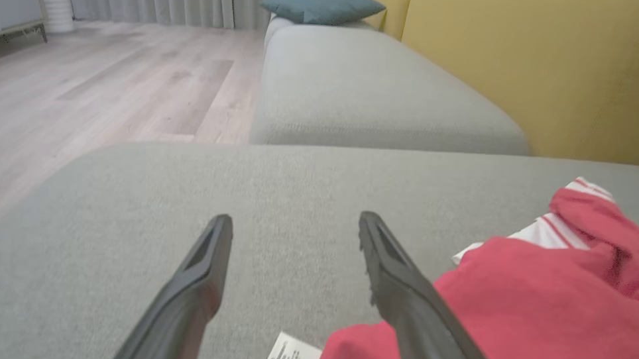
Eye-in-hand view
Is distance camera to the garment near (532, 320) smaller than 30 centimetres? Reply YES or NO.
YES
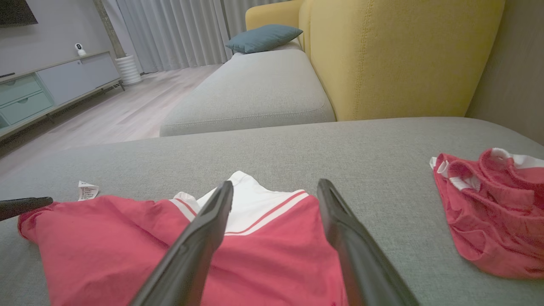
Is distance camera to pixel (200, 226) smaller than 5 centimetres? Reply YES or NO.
NO
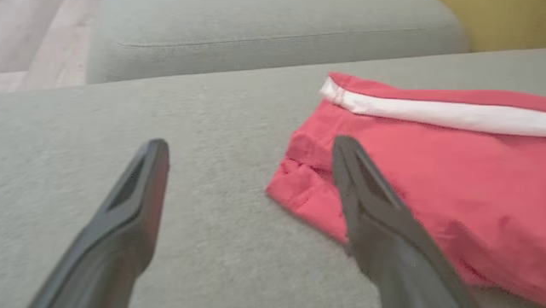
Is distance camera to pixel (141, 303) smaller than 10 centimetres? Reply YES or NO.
NO
